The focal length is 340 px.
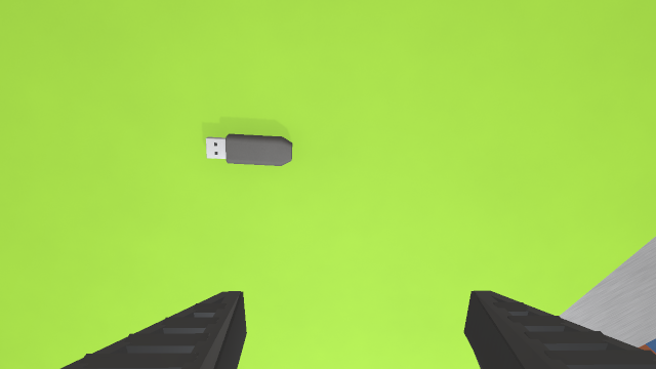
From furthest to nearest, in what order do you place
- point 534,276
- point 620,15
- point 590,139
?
point 534,276, point 590,139, point 620,15

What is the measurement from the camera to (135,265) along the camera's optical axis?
0.762 ft

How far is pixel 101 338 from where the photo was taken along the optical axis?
0.250m

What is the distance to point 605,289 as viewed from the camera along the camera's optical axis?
0.825 feet

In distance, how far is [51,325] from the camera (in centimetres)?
24.5

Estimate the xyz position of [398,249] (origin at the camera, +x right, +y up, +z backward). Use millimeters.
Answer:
(48, -45, -235)

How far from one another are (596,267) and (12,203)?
0.393 m

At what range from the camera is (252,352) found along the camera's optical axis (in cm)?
25.8

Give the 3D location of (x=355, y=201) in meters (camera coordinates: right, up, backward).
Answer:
(0.018, -0.011, -0.223)

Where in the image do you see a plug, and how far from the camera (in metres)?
[250, 150], 0.199 metres

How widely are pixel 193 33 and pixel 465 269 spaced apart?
0.229 meters

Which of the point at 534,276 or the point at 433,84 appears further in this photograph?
the point at 534,276

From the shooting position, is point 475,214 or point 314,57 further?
point 475,214

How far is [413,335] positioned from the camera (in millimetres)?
258

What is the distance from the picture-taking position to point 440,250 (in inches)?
9.29

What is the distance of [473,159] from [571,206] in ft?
0.256

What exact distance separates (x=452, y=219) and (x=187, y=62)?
7.49 inches

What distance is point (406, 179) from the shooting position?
0.719 feet
